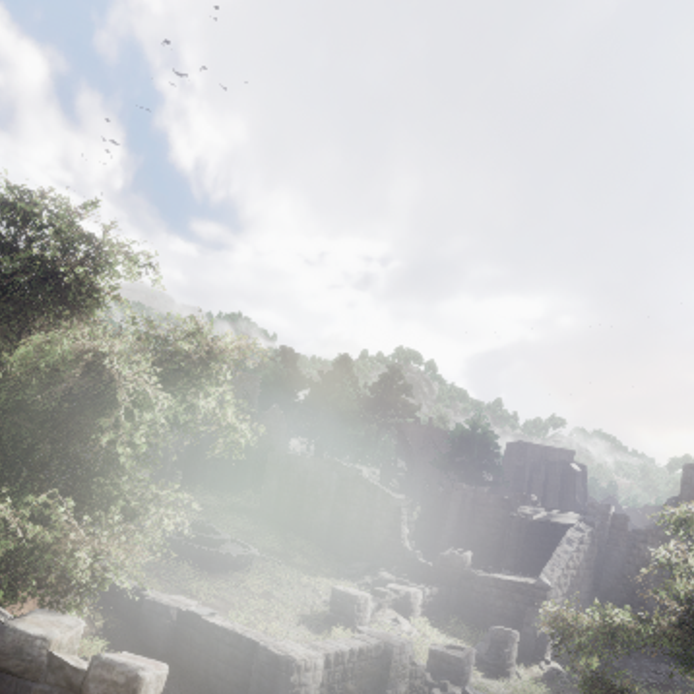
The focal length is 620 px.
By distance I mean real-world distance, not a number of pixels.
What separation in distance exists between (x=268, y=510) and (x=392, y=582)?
1268 cm

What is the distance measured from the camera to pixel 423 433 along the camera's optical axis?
214 feet

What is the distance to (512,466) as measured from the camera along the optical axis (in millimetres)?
65193

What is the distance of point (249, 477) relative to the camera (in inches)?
1942

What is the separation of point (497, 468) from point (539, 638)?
2096 cm

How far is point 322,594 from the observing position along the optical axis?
95.9 ft

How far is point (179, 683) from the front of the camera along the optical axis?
1625 cm

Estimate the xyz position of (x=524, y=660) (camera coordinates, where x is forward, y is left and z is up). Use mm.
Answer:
(29363, -8626, -15486)

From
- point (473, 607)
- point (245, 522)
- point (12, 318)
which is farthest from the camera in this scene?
point (245, 522)

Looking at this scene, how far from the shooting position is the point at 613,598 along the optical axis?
3817 centimetres

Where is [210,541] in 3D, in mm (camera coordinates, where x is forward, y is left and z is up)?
(28978, 6652, -9650)

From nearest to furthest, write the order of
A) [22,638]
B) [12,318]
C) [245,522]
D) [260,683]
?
1. [22,638]
2. [12,318]
3. [260,683]
4. [245,522]

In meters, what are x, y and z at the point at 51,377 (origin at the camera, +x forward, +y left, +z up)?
(8.72, 4.27, -0.50)

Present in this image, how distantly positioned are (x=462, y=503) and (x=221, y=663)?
30.0 meters

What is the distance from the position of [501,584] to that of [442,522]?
12.8 meters

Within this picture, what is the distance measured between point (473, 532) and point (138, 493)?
1408 inches

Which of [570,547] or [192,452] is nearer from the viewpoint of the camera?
[570,547]

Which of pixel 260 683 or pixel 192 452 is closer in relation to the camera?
pixel 260 683

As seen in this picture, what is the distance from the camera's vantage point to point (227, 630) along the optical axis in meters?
16.6

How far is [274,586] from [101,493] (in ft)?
65.2

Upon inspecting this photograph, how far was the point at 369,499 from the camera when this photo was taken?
1510 inches

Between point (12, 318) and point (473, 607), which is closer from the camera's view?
point (12, 318)

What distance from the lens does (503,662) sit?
25806 mm
